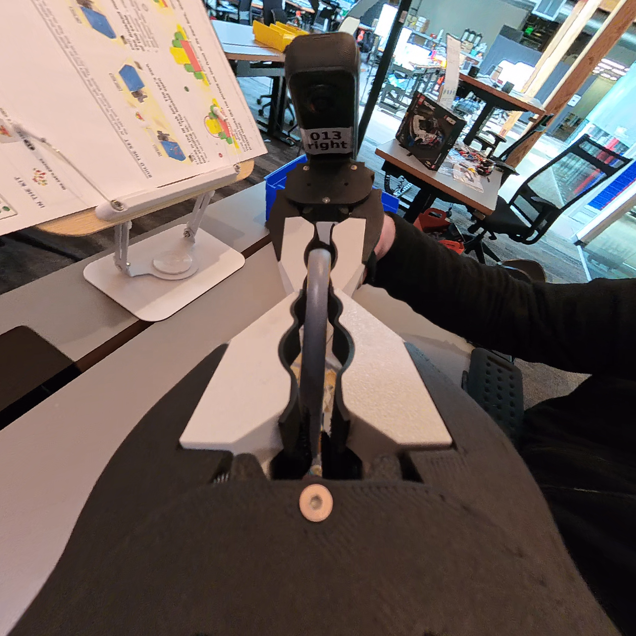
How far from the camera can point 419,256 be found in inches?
12.79

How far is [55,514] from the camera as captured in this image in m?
0.258

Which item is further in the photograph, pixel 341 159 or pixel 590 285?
pixel 590 285

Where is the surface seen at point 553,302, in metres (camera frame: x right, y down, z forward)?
(0.321, -0.021, 0.364)

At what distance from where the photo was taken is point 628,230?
11.352 ft

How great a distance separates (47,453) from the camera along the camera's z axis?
284mm

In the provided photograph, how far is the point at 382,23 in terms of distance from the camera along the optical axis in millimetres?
4115

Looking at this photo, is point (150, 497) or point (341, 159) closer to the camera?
point (150, 497)

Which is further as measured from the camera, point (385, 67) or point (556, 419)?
point (385, 67)

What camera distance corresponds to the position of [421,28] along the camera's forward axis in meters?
4.803

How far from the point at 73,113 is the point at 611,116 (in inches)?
271.82

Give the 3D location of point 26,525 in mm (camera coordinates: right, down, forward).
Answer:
(-272, 194, 249)

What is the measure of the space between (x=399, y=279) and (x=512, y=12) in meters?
7.142

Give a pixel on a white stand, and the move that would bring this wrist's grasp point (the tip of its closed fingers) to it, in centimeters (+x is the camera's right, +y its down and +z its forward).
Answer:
(165, 272), offset (-26.4, -6.4, 30.9)

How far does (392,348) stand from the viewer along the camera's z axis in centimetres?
9.2

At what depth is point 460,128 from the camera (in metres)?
1.414

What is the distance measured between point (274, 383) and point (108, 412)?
35.5 cm

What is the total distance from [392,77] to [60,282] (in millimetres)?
6189
